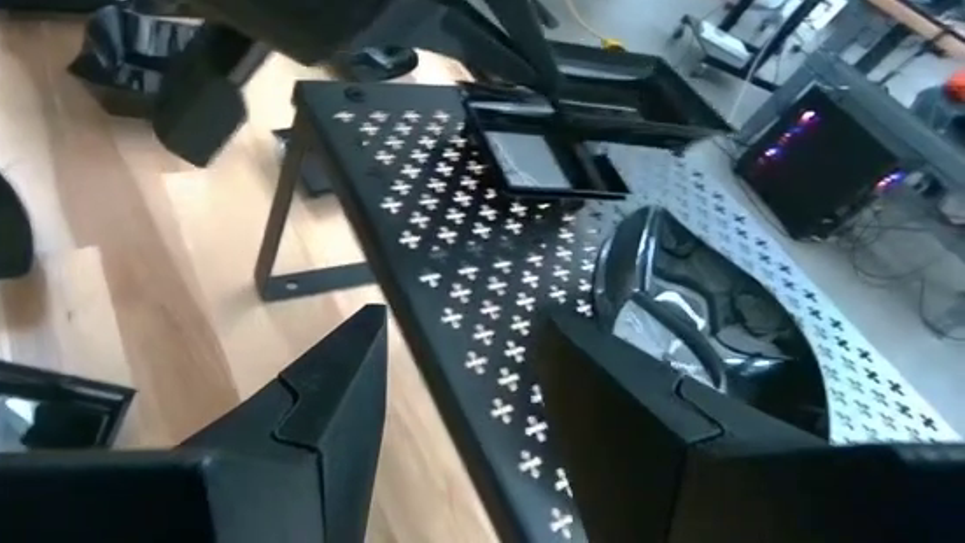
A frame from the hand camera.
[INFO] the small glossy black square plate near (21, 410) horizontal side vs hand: Left
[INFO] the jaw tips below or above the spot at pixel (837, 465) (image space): Above
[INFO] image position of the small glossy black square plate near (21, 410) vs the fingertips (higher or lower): Lower
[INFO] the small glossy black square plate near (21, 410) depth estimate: 22.8 cm
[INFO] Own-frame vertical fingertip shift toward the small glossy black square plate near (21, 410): Down
